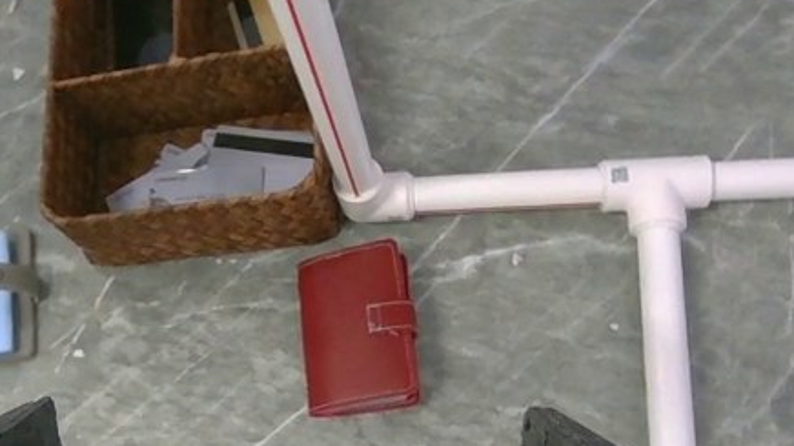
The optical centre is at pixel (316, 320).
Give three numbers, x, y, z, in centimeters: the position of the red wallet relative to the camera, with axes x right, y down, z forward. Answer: [2.3, -2.7, 51.8]
